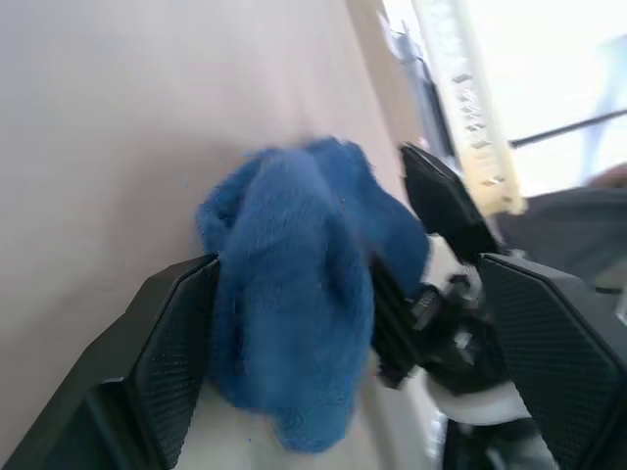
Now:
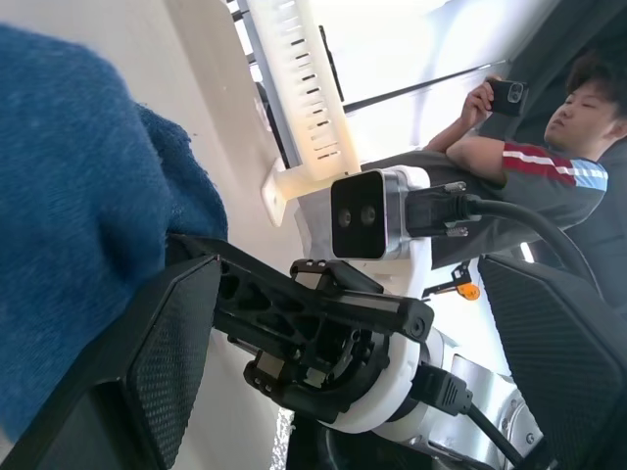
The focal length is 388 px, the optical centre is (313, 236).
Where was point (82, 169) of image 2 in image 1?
moved
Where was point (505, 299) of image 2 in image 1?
on the gripper
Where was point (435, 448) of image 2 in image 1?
hidden
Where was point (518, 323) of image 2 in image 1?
on the gripper
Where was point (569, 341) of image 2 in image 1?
on the gripper
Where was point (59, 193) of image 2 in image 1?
moved
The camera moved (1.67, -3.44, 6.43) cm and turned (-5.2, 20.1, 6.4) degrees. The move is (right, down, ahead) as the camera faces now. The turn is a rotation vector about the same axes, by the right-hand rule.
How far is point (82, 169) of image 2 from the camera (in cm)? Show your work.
Same point in image 1: it moved, so can't triangulate
Depth ≈ 7.5 cm
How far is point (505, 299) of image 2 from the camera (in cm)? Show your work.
Same point in image 1: it moves with the camera, so can't triangulate
Depth ≈ 8.7 cm
